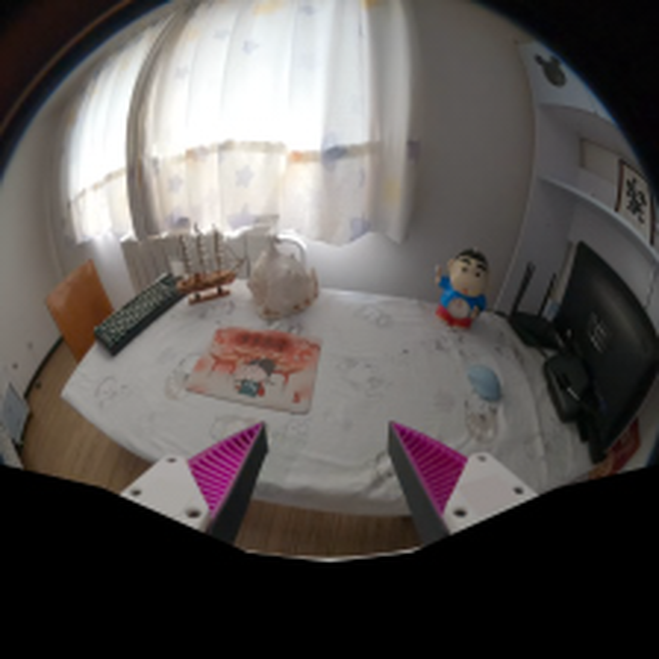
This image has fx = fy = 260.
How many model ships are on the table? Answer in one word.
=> One
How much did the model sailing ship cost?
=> The photo can't tell me what the model ship cost.
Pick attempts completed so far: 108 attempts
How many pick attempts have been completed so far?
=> So far, 108 pick attempts have been completed.
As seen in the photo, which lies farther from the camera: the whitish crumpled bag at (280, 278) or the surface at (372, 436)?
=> the whitish crumpled bag at (280, 278)
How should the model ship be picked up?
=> Lift it gently by its hull or base, keeping clear of the thin masts.
